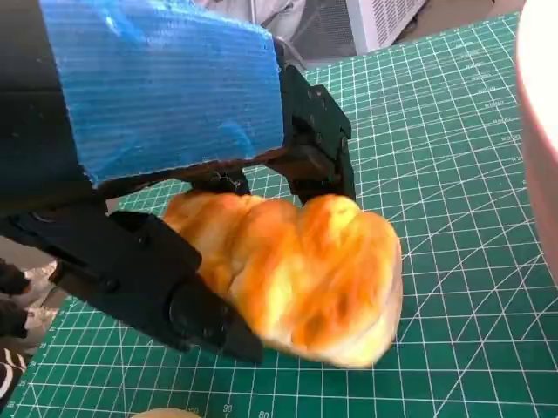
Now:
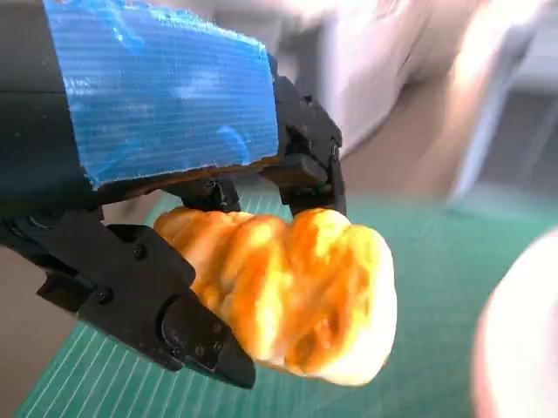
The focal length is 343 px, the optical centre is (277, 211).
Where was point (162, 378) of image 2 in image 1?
hidden
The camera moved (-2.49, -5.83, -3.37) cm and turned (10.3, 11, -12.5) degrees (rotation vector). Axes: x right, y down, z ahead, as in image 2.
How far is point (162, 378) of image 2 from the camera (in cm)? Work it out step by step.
Match in image 1: hidden, so can't triangulate
Depth ~ 32.5 cm
